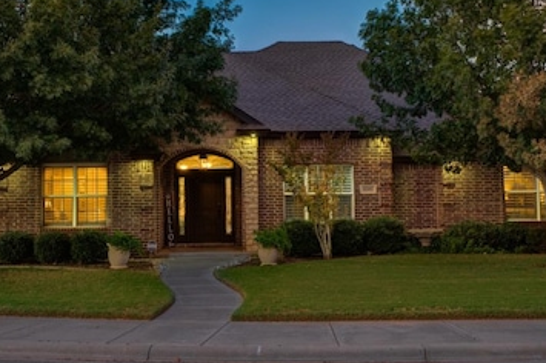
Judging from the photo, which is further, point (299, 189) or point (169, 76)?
point (299, 189)

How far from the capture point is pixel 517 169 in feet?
53.1

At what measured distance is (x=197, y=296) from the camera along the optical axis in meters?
12.1

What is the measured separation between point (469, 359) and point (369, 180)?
40.7 feet

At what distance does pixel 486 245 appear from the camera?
19.5m

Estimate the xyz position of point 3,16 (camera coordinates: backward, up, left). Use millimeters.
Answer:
(-12223, 2869, 4672)

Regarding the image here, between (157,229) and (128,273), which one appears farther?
(157,229)

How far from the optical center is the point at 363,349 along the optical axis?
25.3 feet

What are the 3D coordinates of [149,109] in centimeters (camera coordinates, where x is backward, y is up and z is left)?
(-1338, 134, 232)

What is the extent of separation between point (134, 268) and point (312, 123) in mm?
6628

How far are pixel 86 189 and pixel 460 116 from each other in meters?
10.4

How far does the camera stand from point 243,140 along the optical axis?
19212 mm

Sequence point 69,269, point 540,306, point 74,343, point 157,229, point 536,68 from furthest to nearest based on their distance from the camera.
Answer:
point 157,229, point 69,269, point 536,68, point 540,306, point 74,343

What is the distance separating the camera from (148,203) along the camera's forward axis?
19190 millimetres

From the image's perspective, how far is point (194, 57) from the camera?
15499mm

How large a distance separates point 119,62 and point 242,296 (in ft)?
16.1

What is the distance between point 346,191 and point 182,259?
5.06 m

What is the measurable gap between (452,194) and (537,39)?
27.1ft

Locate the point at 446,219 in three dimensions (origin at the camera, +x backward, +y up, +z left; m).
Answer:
(-20.36, -1.05, -4.86)

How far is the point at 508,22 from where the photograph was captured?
12636 millimetres

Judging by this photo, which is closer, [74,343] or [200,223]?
[74,343]

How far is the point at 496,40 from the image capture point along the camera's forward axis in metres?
13.2

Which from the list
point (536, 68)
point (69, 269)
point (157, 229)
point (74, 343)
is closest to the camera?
point (74, 343)
